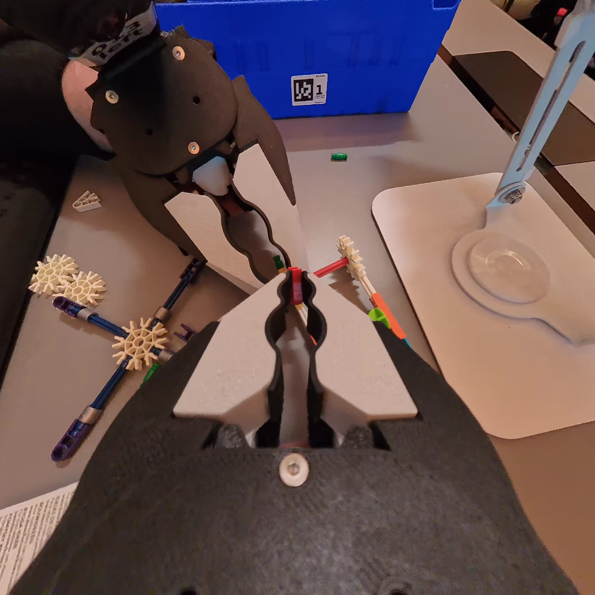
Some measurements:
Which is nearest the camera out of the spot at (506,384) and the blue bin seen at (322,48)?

the spot at (506,384)

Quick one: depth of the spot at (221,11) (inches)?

8.6in

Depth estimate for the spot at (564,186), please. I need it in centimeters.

26.0cm

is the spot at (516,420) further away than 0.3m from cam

no

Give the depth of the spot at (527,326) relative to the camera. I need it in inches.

7.5in

